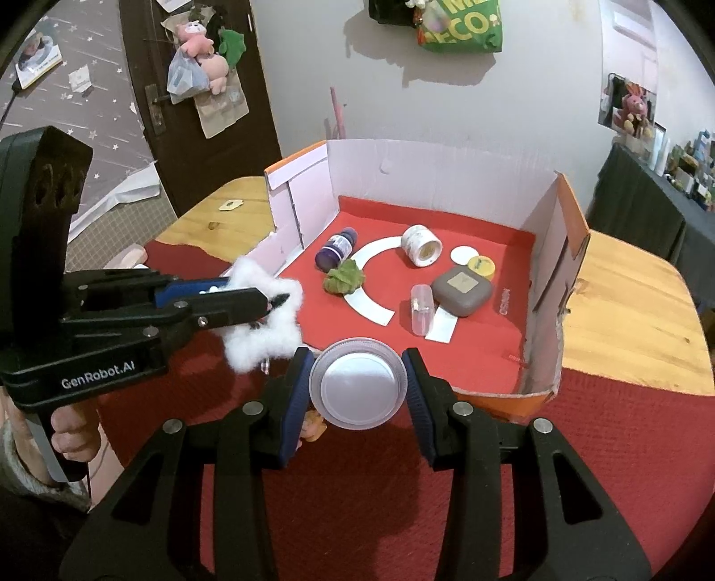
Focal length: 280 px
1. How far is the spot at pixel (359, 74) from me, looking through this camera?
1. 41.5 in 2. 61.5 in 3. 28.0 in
1
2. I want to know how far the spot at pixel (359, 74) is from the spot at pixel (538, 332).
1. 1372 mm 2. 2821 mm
1
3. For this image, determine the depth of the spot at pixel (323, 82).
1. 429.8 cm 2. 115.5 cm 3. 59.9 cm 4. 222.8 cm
2
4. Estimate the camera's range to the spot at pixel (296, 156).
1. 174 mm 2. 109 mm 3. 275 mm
3
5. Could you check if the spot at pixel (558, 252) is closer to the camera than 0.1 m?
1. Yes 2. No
2
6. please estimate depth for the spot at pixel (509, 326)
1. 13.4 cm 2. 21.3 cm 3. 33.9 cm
2
